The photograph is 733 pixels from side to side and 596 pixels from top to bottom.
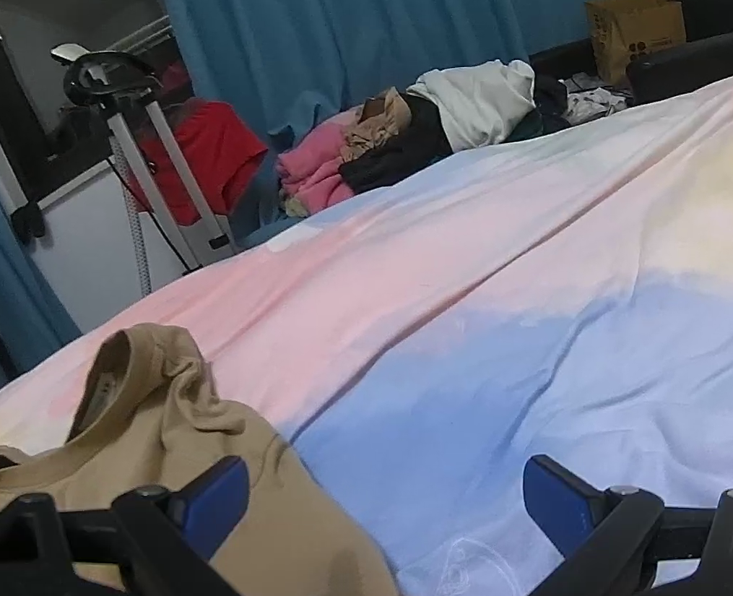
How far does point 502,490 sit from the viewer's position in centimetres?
22.4

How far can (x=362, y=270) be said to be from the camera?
429mm

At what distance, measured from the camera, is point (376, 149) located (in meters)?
1.189

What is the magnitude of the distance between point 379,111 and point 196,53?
0.573 metres

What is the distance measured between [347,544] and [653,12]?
65.50 inches

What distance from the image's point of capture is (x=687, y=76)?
0.923 metres

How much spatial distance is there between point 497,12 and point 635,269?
57.12 inches

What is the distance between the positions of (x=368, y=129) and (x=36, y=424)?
102.5cm

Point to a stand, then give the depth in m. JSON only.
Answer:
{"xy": [191, 188], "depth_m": 1.221}

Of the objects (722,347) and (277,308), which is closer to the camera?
(722,347)

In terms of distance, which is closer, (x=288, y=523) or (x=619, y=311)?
(x=288, y=523)

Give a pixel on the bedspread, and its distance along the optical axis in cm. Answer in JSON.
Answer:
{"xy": [630, 336], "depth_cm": 27.6}

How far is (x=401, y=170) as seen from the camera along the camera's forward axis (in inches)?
46.20

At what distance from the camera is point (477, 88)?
111.9cm

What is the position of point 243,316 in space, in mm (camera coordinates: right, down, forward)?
(-107, 15, 458)

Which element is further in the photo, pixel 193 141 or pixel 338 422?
pixel 193 141

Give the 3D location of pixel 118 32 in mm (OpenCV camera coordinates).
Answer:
(-855, -925, 1547)

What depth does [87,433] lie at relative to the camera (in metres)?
0.336

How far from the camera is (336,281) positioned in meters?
0.430
